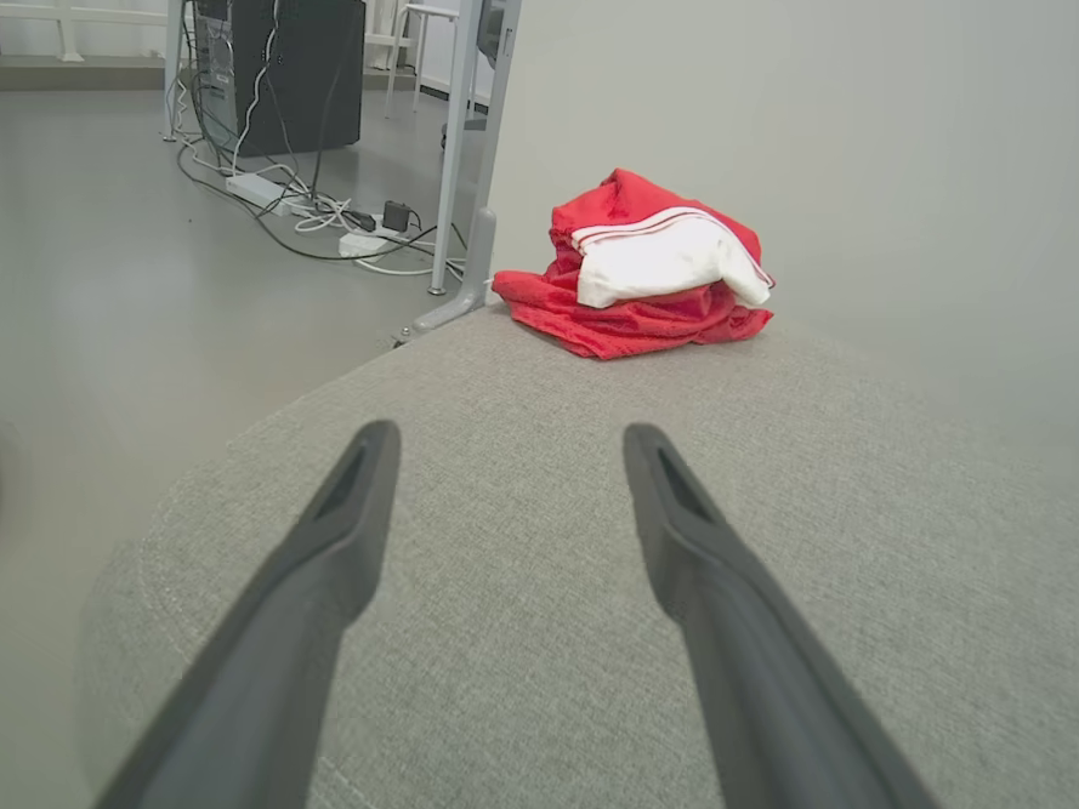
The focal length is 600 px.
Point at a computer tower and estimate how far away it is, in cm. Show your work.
Position in the image: (302, 115)
Edge pixels: (198, 65), (360, 73)
Span in the image = √((360 - 198)² + (73 - 65)²) = 162 px
Physical span ≈ 44.3 cm
Distance from the camera = focal length × physical span / span in the image = 600 × 44.3 / 162 = 164.1 cm
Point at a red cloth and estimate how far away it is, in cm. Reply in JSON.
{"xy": [647, 324], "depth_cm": 37.3}
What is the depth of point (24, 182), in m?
1.436
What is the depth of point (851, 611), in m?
0.231
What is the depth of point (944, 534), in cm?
27.3
